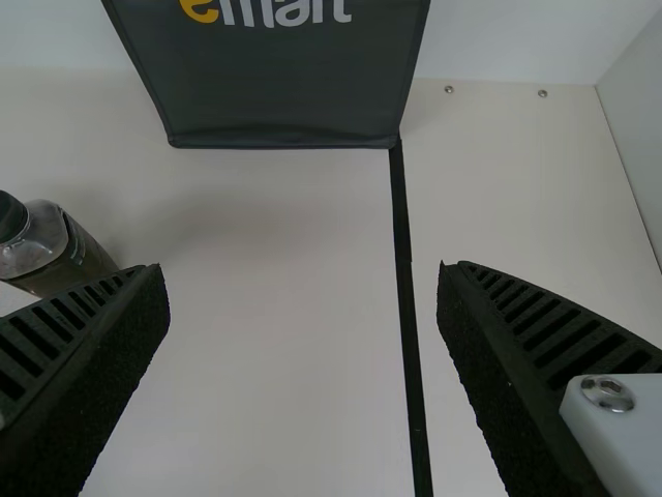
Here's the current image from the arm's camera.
[INFO] range to pixel (465, 75): 0.590 metres.
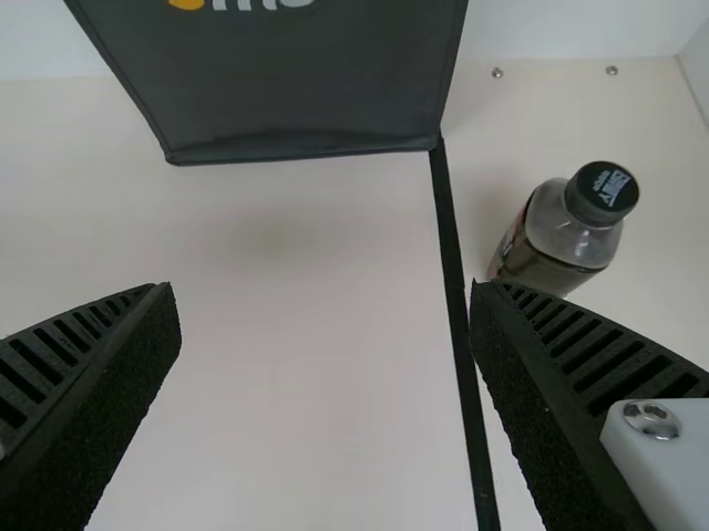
[INFO] range to the coffee bottle located at (545, 237): 0.295 metres.
